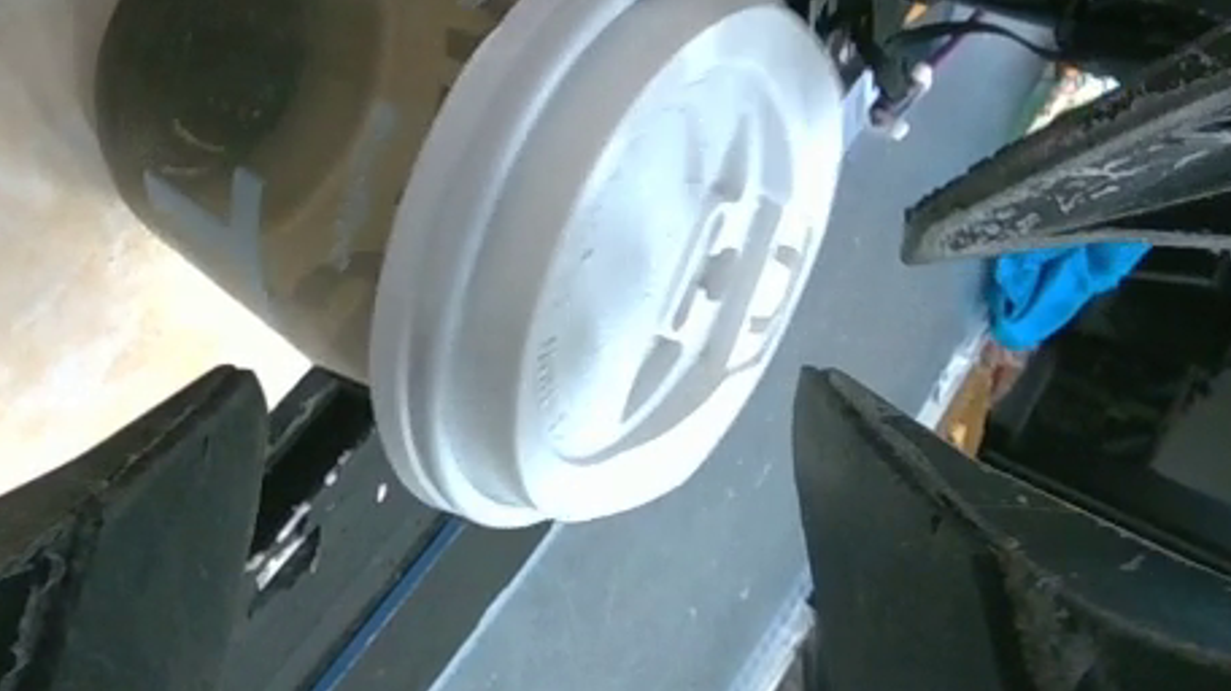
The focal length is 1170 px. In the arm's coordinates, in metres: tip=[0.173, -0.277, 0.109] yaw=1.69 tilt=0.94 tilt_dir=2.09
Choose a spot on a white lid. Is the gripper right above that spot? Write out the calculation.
White lid: pixel (603, 241)
Where the gripper would land: (343, 308)
Error right in the picture ≈ 0.012 m
Error up in the picture ≈ 0.019 m
Picture right, in the arm's axes = (cos(yaw), sin(yaw)) = (cos(1.69), sin(1.69)) = (-0.119, 0.993)
Picture up, in the arm's axes = (-sin(yaw), cos(yaw)) = (-0.993, -0.119)
Move = error right × picture right + error up × picture up = 0.012 × (-0.119, 0.993) + 0.019 × (-0.993, -0.119) = (-0.020, 0.010) m
Goal = tip + move = (0.173, -0.277) + (-0.020, 0.010) = (0.153, -0.267) m
Distance to move = √((-0.020)² + 0.010²) = 0.022 m
Lined up (within 0.02 m)? 0.022 ≥ 0.02, so no
